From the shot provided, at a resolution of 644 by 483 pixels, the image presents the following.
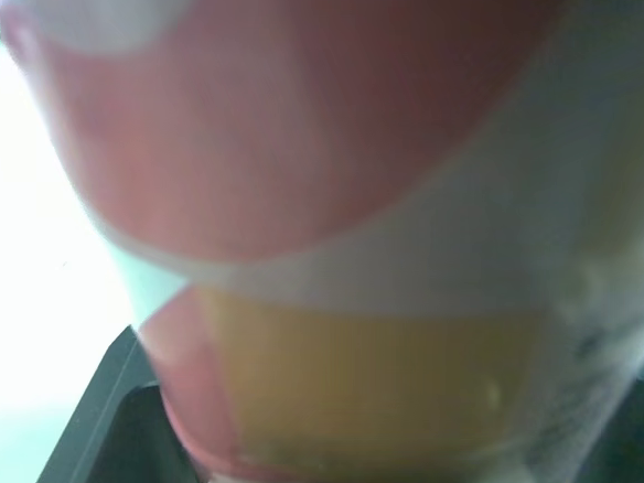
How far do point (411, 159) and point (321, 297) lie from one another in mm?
19

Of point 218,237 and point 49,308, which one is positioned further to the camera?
point 49,308

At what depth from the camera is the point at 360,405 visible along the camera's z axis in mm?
57

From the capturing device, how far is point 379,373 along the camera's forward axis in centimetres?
5.4

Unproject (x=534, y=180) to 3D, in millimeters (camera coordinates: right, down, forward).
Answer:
(22, -6, 45)

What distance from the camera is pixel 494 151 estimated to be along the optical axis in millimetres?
44

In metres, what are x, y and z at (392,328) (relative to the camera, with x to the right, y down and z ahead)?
(0.008, 0.010, 0.052)

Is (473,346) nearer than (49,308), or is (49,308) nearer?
(473,346)

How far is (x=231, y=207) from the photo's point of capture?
0.160 ft

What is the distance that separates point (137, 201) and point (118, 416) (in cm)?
3.2

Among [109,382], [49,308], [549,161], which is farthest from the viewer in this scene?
[49,308]

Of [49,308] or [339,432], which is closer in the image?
[339,432]

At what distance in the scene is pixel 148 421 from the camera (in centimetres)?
6.6

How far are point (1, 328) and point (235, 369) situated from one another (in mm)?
146

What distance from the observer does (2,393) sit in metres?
0.14

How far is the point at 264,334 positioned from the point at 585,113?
0.04 m

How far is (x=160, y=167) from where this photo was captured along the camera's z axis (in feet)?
0.16

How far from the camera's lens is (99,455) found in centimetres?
5.7

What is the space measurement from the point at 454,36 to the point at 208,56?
2.3 cm

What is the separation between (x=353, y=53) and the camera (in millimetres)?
40

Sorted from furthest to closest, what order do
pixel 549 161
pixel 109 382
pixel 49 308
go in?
pixel 49 308 > pixel 109 382 > pixel 549 161

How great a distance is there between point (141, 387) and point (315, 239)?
1.51 inches

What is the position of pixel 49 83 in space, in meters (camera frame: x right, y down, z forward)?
(-0.034, -0.020, 0.053)
